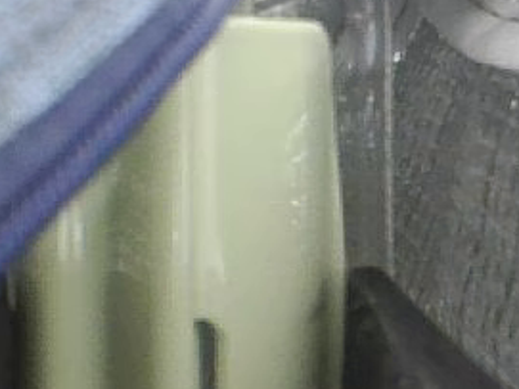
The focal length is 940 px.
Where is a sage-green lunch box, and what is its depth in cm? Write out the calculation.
Location: (179, 343)
Edges: (24, 320), (342, 328)
Size in the image = √((342 − 24)² + (328 − 320)²) = 318 px
Physical size ≈ 3.5 cm
Distance = focal length × physical size / size in the image = 940 × 3.5 / 318 = 10.3 cm
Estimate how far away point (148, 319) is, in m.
0.10
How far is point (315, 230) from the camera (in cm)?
10.2
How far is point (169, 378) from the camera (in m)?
0.09
